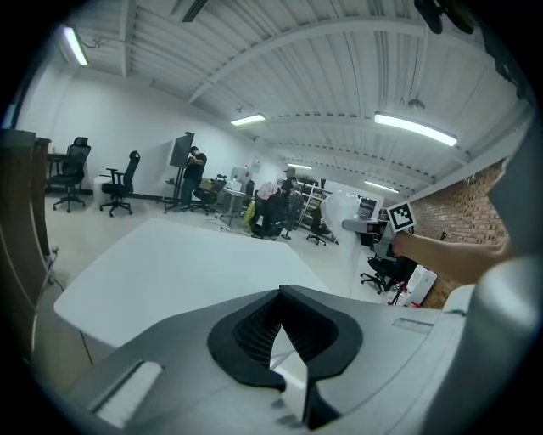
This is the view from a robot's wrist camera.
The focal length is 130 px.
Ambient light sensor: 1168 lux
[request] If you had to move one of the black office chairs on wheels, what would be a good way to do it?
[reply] Roll it gently by its backrest.
[request] How much extra distance from the camera does the surface at (383, 174) have compared with the point near (343, 209) in metres? Return JSON.
[reply] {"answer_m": 2.84}
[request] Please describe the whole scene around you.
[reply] You are in a bright indoor workspace with white walls, a ribbed white ceiling with lit strip lights, and a brick wall on the right. A white table is in front of your gripper, and black office chairs, people and equipment are spread across the room behind it. An arm reaches in from the right, near a black-and-white square marker.
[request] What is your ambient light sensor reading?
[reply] 1168 lux
[request] Find how much deeper the surface at (364, 271) is than the surface at (174, 234) in this image. (Unit: metres) Return JSON.
[reply] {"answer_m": 2.17}
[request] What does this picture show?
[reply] It shows a wide-angle view over a gripper towards a white table in a workshop-like office with chairs, people and equipment in the background.
[request] I want to know how far the point near (343, 209) is from the surface at (174, 234). (Unit: metres) Return JSON.
[reply] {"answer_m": 0.67}
[request] Is the surface at (176, 243) more distant from the camera than 0.19 meters? Return JSON.
[reply] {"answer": true}
